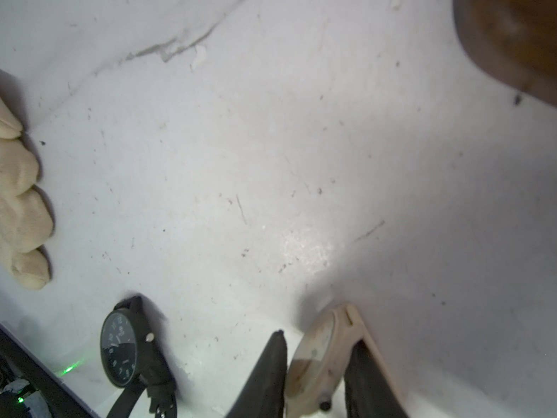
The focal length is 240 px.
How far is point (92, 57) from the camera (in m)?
0.119
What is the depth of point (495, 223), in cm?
7.2
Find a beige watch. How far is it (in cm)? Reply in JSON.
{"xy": [337, 331], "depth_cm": 7.9}
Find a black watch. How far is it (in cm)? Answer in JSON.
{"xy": [134, 363], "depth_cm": 13.3}
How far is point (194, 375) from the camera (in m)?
0.140
